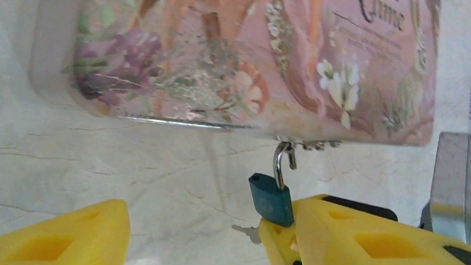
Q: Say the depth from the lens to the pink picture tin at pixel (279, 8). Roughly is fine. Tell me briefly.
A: I'd say 117 mm.
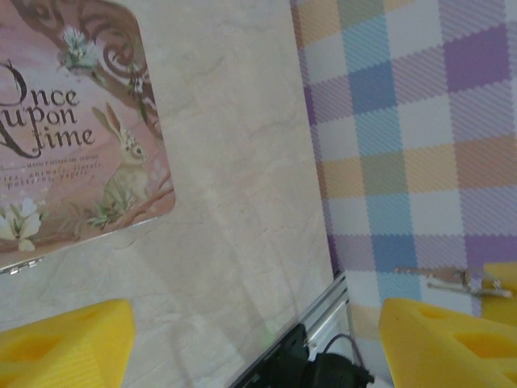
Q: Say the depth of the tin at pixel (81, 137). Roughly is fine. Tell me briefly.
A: I'd say 226 mm.
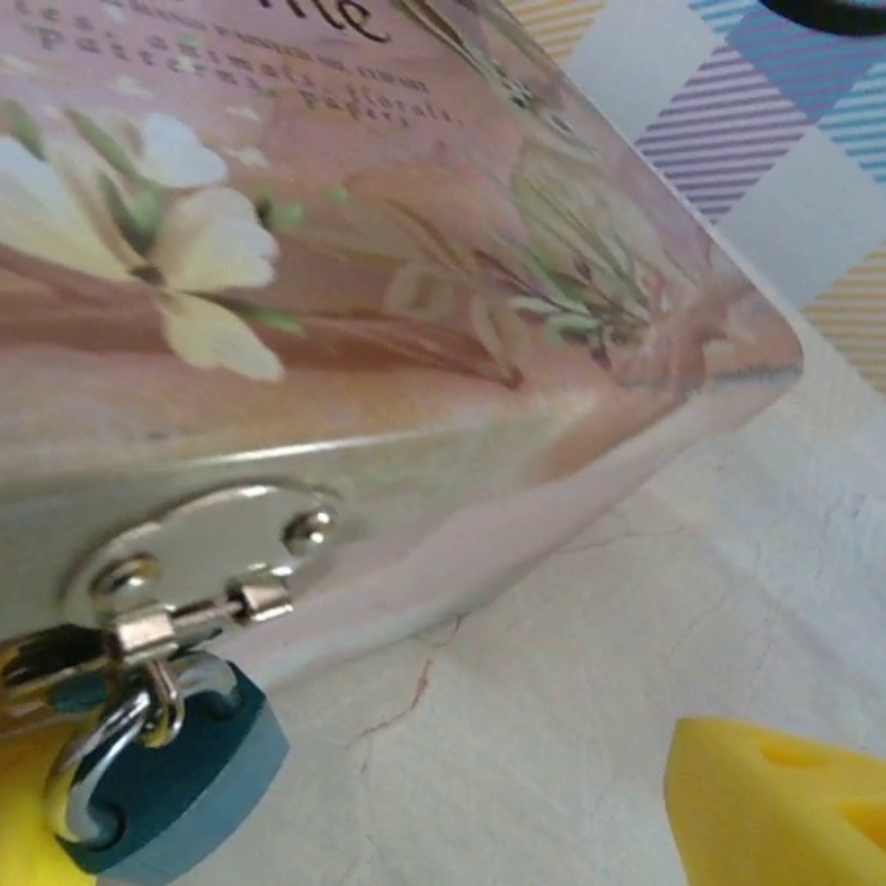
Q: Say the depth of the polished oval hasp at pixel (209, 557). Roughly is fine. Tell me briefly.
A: I'd say 64 mm.
